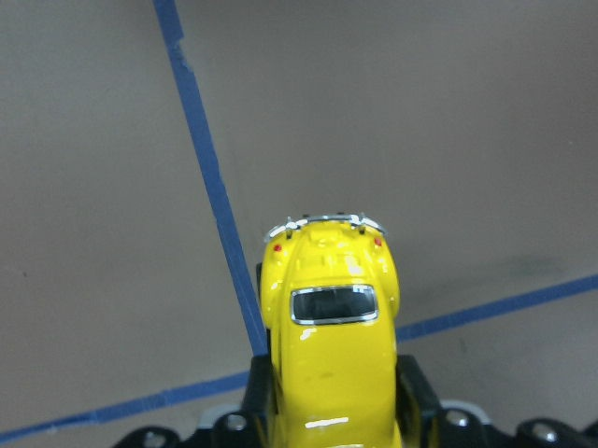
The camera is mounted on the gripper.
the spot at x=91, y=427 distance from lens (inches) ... 10.0
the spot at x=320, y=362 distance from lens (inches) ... 5.2
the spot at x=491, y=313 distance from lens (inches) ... 10.5
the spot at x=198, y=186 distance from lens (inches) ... 9.1
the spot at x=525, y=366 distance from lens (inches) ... 10.9
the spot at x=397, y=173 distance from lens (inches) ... 9.5
